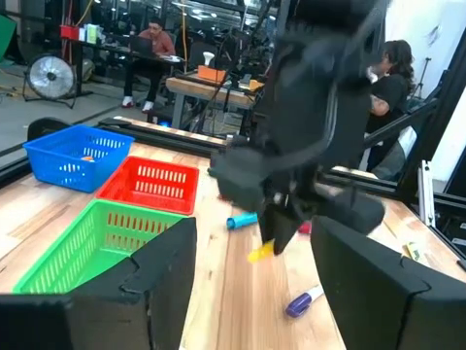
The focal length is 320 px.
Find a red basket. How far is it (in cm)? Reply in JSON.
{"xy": [149, 184], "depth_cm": 50.7}
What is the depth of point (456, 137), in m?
2.97
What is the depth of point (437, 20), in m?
3.34
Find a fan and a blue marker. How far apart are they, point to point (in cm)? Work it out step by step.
Fan: pixel (49, 73), depth: about 349.0 cm
Blue marker: pixel (238, 220), depth: about 46.6 cm
Difference across the image: about 235.7 cm
Depth difference = 349.0 - 46.6 = 302.4 cm
Straight-line distance = sqrt(difference across the image^2 + depth difference^2) = sqrt(235.7^2 + 302.4^2) = 383.4 cm
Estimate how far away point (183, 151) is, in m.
0.73
